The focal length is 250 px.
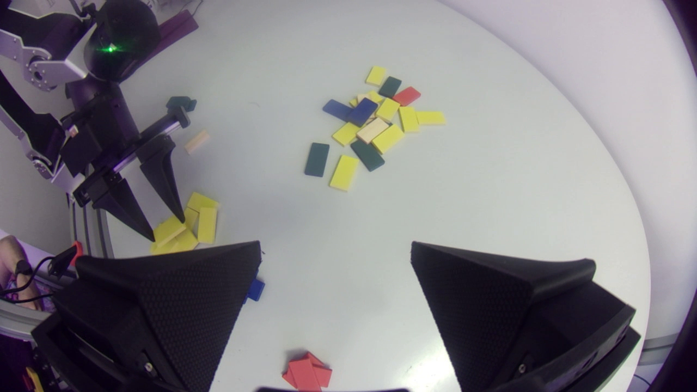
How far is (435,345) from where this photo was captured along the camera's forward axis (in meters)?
0.203

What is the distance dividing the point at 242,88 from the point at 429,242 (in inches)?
13.58

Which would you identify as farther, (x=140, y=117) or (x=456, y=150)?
(x=140, y=117)

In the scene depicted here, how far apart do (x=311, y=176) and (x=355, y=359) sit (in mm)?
206

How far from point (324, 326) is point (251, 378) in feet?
0.342

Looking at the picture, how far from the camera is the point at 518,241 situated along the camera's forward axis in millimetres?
243

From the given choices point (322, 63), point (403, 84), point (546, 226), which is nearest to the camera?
point (546, 226)

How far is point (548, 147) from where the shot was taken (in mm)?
299

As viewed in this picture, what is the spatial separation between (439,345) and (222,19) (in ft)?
2.489

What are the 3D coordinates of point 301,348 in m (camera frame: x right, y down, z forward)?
(-0.038, 0.165, 0.208)

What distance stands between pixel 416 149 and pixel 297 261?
19.3cm

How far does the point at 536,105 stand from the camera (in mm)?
338

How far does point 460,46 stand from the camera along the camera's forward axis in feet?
1.312

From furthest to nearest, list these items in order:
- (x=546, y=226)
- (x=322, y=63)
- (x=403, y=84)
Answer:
1. (x=322, y=63)
2. (x=403, y=84)
3. (x=546, y=226)

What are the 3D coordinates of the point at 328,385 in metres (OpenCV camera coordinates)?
(-0.011, 0.197, 0.184)

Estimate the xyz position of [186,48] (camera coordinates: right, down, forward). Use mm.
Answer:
(-354, -316, 435)

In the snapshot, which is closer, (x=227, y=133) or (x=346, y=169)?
(x=346, y=169)

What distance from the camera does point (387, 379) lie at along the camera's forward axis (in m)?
0.191

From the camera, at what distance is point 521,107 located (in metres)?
0.333

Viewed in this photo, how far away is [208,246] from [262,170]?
0.369 ft

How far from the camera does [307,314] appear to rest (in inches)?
8.79

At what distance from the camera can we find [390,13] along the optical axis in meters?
0.450
